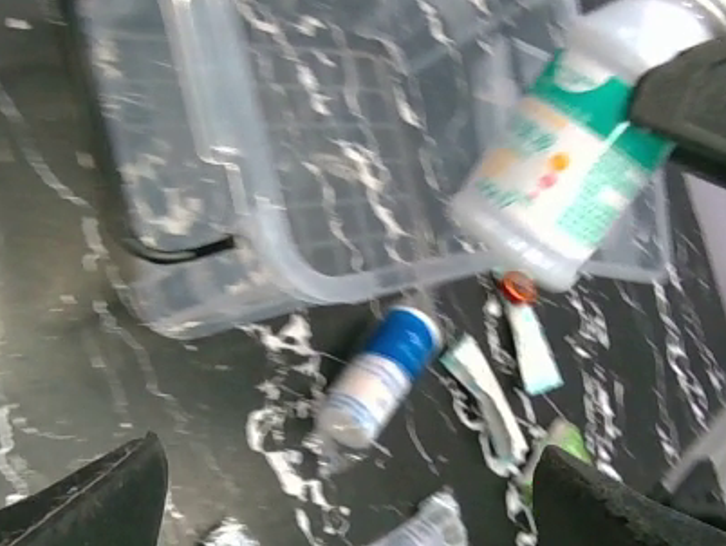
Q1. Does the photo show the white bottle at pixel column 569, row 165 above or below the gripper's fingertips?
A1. above

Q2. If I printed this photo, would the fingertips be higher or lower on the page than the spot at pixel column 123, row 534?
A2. higher

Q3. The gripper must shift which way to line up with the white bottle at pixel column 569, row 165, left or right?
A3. right

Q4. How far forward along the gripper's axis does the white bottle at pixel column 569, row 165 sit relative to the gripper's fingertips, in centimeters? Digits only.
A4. 8.4

